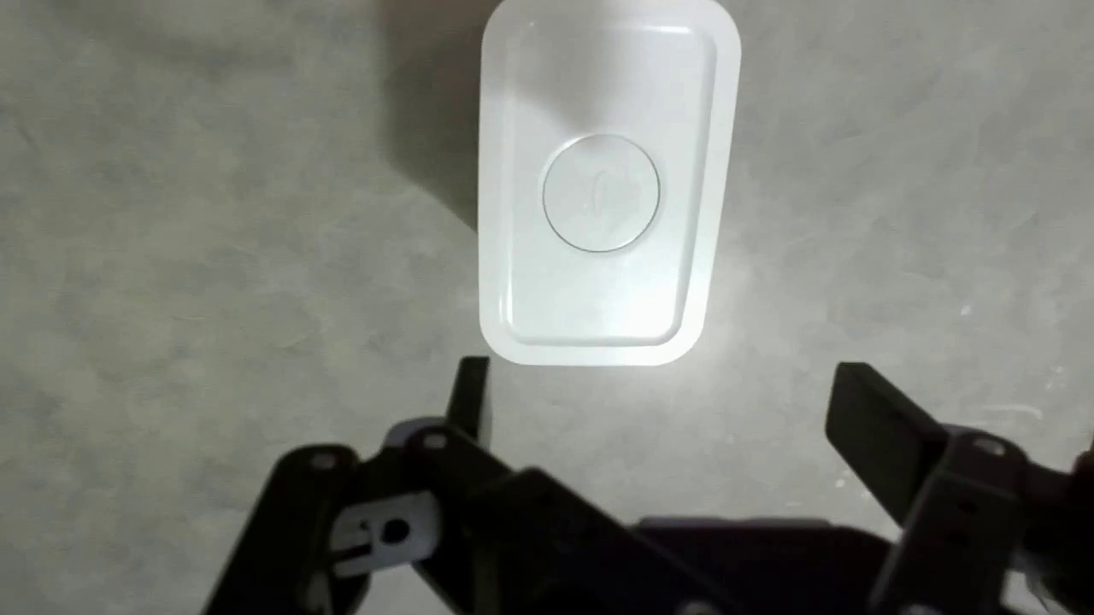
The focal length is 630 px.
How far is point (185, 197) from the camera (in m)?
0.414
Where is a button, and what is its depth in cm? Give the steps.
Location: (601, 194)
Edges: (557, 233), (644, 152)
Span in the image = sqrt((644 - 557)**2 + (233 - 152)**2) = 119 px
Real span ~ 5.0 cm
Depth = focal length * real span / span in the image = 630 * 5.0 / 119 = 26.5 cm
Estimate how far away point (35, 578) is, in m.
0.511
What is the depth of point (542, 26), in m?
0.243
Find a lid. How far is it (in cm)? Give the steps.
Location: (591, 299)
Edges: (479, 179), (725, 184)
Span in the image = sqrt((725 - 479)**2 + (184 - 179)**2) = 246 px
Real span ~ 10.6 cm
Depth = focal length * real span / span in the image = 630 * 10.6 / 246 = 27.1 cm
